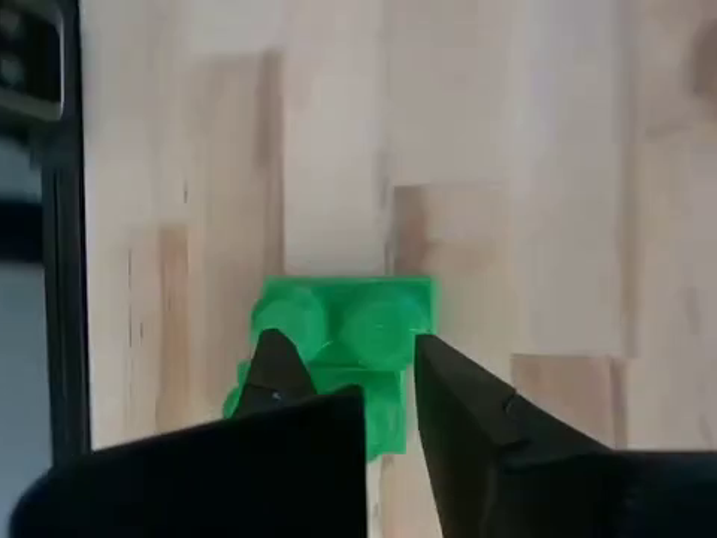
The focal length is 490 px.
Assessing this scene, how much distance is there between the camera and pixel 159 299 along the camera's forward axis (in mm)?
211

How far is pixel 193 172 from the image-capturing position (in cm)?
20.5

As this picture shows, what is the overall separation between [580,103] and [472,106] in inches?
1.48

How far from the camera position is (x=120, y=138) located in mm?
213

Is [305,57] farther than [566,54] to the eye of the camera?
Yes

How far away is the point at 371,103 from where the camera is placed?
18.8 centimetres

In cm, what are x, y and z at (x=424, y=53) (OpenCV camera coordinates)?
(2.5, -8.1, 18.2)

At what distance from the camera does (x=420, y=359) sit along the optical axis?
97 millimetres

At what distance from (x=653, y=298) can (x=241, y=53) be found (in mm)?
183

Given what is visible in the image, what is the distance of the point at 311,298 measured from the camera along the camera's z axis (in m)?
0.159

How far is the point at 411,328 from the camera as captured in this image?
149 millimetres

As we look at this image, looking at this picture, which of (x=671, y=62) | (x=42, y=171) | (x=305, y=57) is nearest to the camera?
(x=671, y=62)

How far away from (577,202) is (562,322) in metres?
0.043

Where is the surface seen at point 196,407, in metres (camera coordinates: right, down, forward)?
(-0.069, 0.059, 0.209)

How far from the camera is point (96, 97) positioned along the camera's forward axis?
0.215 m

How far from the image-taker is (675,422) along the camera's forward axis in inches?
6.57

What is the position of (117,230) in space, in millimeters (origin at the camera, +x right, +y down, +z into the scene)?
(-106, -17, 215)

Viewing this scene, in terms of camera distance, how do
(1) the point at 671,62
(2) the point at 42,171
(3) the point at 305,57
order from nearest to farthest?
(1) the point at 671,62 < (3) the point at 305,57 < (2) the point at 42,171

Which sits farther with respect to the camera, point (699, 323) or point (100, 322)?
point (100, 322)

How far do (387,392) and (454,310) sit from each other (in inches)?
1.75

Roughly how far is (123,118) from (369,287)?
138mm

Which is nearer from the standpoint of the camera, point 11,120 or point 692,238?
point 692,238

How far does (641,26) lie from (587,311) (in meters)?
0.101
